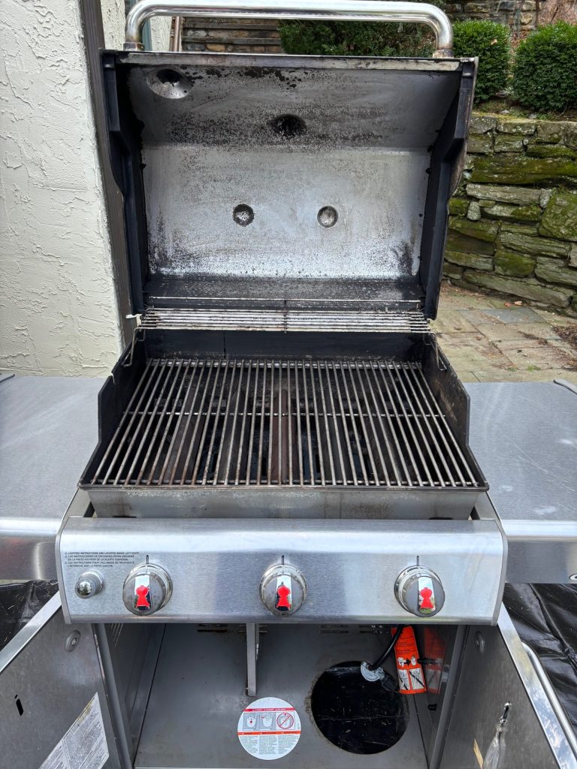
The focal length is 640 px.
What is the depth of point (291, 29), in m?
3.863
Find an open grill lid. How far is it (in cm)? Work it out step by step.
Location: (285, 179)
Endpoints: (116, 175), (454, 182)
Apparent span = √((454 − 116)² + (182 − 175)²) = 338 px
Actual span ≈ 66.7 cm
Depth = focal length × actual span / apparent span = 640 × 66.7 / 338 = 126.3 cm
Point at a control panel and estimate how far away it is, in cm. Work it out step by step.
Location: (279, 572)
Endpoints: (61, 569), (501, 572)
Apparent span = √((501 − 61)² + (572 − 569)²) = 440 px
Actual span ≈ 62.2 cm
Depth = focal length × actual span / apparent span = 640 × 62.2 / 440 = 90.5 cm
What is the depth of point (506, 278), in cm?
378.9
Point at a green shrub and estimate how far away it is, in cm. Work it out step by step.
Location: (486, 52)
Endpoints: (475, 21), (496, 92)
Apparent span = √((496 − 475)² + (92 − 21)²) = 74 px
Actual span ≈ 44.8 cm
Depth = focal length × actual span / apparent span = 640 × 44.8 / 74 = 387.5 cm
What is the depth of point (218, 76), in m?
1.129
